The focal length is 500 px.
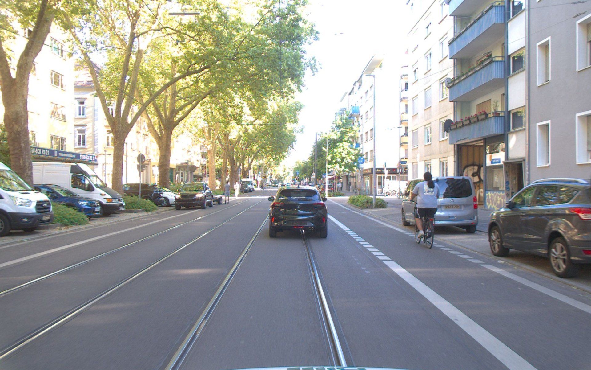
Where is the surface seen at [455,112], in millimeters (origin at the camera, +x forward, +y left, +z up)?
(33085, -10308, 4382)

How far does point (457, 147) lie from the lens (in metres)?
32.7

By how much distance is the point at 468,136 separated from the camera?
2930 centimetres

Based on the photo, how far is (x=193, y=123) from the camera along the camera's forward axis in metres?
57.9

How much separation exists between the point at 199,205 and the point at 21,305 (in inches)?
1014

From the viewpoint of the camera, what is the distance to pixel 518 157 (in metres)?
24.2

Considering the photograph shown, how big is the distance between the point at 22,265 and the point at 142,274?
10.3 feet

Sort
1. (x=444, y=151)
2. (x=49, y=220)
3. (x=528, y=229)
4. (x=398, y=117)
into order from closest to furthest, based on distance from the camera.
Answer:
(x=528, y=229), (x=49, y=220), (x=444, y=151), (x=398, y=117)

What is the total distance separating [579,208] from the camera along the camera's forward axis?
28.2 feet

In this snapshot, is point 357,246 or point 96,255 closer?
point 96,255

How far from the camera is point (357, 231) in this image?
16887mm

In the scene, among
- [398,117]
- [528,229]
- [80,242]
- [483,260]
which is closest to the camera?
[528,229]

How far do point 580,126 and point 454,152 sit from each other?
14301 millimetres

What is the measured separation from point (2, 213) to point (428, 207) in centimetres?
1293

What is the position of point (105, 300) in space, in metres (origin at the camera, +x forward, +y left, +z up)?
(6.64, 2.61, -1.50)

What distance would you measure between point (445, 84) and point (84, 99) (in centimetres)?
4551

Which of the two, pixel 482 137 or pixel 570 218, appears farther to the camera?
pixel 482 137

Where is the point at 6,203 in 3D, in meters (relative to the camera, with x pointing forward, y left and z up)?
(15.31, 9.07, -0.63)

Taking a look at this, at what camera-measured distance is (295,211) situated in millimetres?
13640

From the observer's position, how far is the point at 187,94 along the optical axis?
147 ft

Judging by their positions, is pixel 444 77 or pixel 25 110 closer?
pixel 25 110

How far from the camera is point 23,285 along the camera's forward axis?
767 centimetres

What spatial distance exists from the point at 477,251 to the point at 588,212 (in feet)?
14.2
